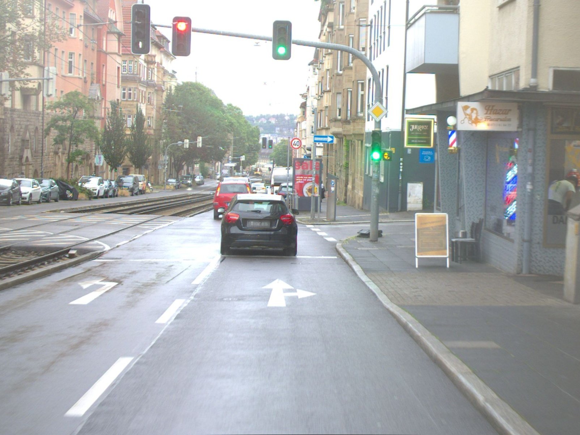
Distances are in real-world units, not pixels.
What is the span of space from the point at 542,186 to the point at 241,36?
13617mm

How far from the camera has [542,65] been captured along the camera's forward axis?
21.5 metres

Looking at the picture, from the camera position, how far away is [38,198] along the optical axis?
6933 cm

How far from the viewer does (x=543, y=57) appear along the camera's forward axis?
21.5 meters

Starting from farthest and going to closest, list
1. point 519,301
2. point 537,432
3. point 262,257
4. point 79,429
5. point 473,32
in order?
point 262,257
point 473,32
point 519,301
point 79,429
point 537,432

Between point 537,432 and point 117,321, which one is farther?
point 117,321

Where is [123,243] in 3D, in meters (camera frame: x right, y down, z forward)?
(-4.34, 0.68, 32.52)

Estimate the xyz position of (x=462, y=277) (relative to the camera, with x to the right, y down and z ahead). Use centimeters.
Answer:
(302, 105, 2176)

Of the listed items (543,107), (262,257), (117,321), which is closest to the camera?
(117,321)

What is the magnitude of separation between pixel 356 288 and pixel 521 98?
14.2ft

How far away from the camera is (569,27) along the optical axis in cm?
2149

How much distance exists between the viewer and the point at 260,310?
1618 cm

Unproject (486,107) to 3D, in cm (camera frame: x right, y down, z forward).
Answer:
(343, -190, 2167)

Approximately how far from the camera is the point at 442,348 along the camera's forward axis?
1189 centimetres

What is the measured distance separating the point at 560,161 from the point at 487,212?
4.23 meters

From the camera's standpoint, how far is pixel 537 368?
34.0 ft

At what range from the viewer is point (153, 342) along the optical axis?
12965 millimetres

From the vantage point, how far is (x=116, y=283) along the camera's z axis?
20466 millimetres

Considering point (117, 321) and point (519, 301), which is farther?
point (519, 301)

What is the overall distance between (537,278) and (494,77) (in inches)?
223

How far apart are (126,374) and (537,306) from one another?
25.5 ft

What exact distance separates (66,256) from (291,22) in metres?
9.55

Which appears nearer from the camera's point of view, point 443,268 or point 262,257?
point 443,268
